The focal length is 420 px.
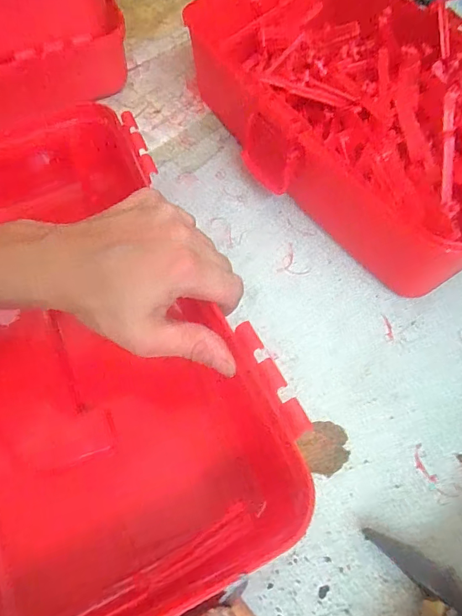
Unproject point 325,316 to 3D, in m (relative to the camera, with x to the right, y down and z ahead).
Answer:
(0.077, 0.007, 0.336)

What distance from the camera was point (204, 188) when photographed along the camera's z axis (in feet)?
1.31

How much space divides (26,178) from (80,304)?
19.0cm

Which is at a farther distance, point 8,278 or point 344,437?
point 344,437

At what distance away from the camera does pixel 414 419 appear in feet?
0.97

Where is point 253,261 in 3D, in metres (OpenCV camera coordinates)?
(0.020, -0.041, 0.361)

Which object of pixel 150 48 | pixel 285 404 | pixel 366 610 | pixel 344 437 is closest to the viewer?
pixel 285 404

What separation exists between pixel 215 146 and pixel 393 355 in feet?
0.88

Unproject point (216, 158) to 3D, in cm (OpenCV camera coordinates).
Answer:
(-1.4, -15.0, 41.6)

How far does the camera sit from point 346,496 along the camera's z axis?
0.896ft

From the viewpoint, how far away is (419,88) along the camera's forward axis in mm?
364

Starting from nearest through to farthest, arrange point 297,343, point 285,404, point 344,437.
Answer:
point 285,404 → point 344,437 → point 297,343

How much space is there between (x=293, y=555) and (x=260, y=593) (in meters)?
0.03

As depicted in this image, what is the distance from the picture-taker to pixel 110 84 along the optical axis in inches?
17.44

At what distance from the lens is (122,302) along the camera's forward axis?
9.13 inches

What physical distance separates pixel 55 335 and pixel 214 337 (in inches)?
5.90

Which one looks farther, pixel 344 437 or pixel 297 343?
pixel 297 343

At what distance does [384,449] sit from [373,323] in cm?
9.6

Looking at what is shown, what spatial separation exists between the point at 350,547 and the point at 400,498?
45mm

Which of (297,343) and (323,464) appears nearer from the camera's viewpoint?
(323,464)

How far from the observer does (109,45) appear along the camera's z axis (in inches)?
15.82

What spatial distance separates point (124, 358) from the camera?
350mm

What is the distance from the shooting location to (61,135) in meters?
0.34
